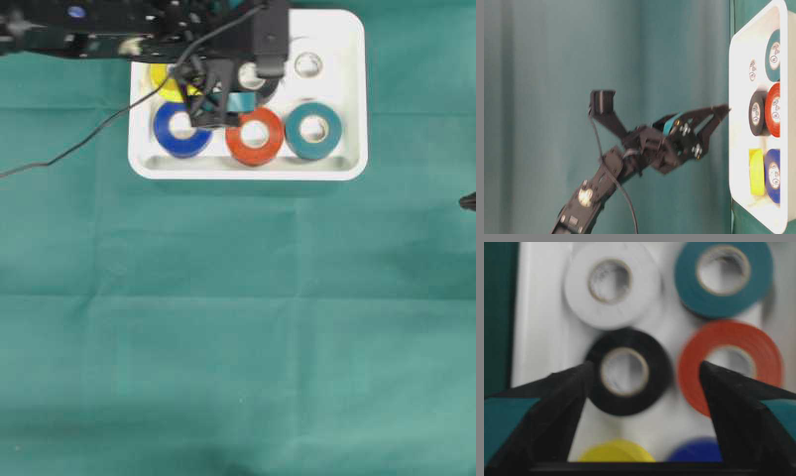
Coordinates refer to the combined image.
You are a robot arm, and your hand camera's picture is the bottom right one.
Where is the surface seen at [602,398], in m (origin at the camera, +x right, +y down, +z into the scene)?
(-0.028, 0.035, 0.244)

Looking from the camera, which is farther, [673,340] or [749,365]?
[673,340]

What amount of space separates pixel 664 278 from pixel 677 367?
77 millimetres

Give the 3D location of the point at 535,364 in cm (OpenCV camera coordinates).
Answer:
(-8.2, 0.9, 25.0)

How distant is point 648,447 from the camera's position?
0.842ft

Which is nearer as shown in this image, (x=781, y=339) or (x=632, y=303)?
(x=781, y=339)

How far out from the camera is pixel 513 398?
0.107 meters

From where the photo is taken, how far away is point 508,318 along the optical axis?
0.954 feet

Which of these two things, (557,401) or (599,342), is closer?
(557,401)

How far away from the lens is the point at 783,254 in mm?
238

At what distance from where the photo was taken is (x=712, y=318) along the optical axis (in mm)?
240

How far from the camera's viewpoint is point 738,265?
9.47 inches

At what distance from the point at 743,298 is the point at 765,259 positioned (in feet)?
0.104

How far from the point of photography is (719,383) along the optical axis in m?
0.133

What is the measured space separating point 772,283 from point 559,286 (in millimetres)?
174

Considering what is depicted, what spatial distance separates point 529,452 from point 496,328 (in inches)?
8.73

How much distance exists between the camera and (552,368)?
0.266 m

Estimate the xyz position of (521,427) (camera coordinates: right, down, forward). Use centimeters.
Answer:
(-3.4, 2.2, 9.2)

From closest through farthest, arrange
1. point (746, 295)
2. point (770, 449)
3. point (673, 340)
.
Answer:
point (770, 449) < point (746, 295) < point (673, 340)

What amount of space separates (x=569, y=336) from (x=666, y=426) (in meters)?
0.113

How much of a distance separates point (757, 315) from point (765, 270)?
0.035 m

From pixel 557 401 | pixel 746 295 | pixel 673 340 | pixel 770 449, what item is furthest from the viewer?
pixel 673 340

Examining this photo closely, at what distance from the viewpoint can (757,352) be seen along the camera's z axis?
8.82 inches
